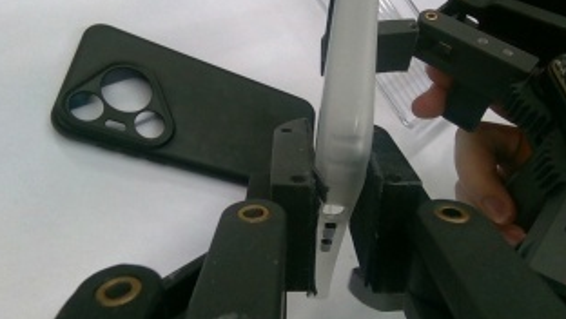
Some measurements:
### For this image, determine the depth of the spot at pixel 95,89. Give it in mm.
Depth: 225 millimetres.

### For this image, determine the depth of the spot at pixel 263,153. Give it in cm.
Looks like 26.6 centimetres.

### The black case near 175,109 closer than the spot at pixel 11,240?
no

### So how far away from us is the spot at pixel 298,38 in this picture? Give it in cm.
Somewhere near 32.8 centimetres.

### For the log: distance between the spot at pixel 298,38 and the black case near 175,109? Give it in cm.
Around 13.4 centimetres, point to point.

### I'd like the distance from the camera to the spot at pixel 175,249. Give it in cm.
About 22.9 centimetres.

